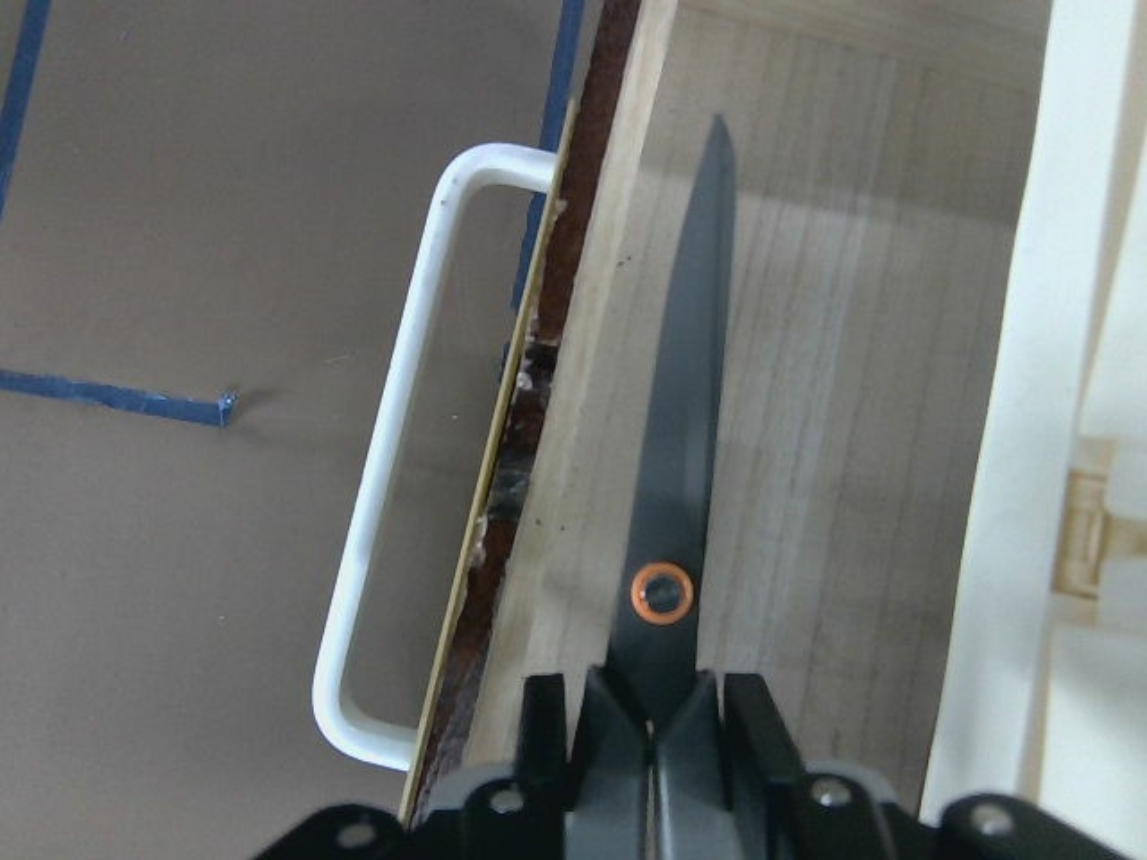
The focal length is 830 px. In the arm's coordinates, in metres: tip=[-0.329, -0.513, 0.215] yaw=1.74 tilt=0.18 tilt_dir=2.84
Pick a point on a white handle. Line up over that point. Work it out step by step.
White handle: at (368, 739)
Spot straight below the gripper: (642, 730)
Offset right in the image ≈ -0.063 m
Offset up in the image ≈ -0.019 m
Image right, in the arm's axes = (cos(yaw), sin(yaw)) = (cos(1.74), sin(1.74)) = (-0.168, 0.986)
Image up, in the arm's axes = (-sin(yaw), cos(yaw)) = (-0.986, -0.168)
Move = offset right × image right + offset up × image up = -0.063 × (-0.168, 0.986) + (-0.019) × (-0.986, -0.168) = (0.029, -0.059) m
Goal = tip + move = (-0.329, -0.513) + (0.029, -0.059) = (-0.300, -0.572) m
Distance to move = √(0.029² + (-0.059)²) = 0.066 m
Lined up to begin with (within 0.02 m)? 0.066 ≥ 0.02, so no
